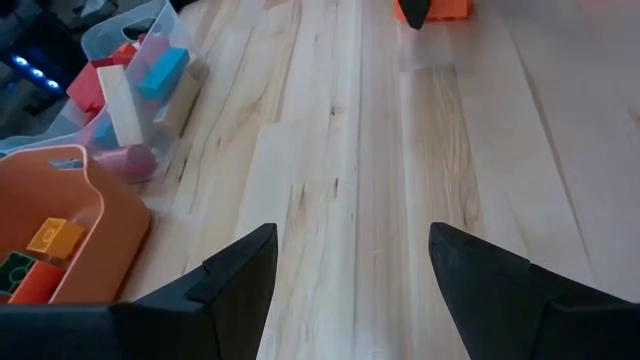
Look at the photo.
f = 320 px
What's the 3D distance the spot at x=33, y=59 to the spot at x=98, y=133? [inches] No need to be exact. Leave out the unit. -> 133
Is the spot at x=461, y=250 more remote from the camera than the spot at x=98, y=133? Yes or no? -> No.
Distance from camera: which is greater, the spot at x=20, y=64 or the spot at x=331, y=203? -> spot at x=20, y=64
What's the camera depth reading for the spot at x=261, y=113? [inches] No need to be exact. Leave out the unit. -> 12
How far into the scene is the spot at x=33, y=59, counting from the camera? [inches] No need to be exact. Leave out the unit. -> 104
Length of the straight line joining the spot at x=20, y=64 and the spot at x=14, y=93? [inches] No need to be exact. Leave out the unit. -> 16
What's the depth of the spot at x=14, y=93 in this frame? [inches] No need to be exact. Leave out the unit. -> 113
